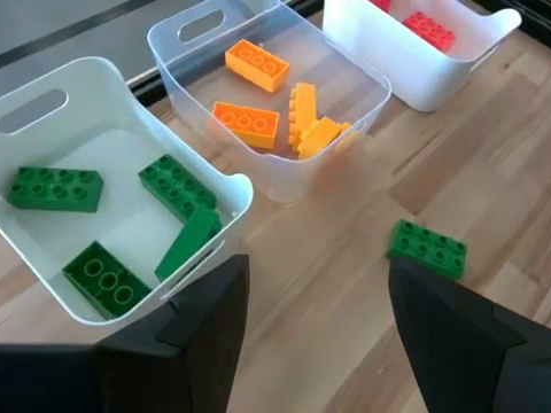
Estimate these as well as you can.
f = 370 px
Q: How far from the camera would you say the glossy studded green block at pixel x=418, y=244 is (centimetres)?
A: Around 32.6 cm.
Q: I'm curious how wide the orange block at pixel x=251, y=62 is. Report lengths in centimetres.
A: Around 3.7 cm.
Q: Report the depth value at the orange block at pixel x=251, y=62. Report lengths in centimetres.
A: Around 40.3 cm.
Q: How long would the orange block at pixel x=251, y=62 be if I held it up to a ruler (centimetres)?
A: Around 7.0 cm.
